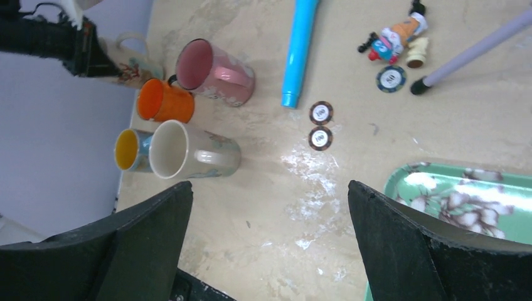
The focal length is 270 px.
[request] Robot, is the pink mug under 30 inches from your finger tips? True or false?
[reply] true
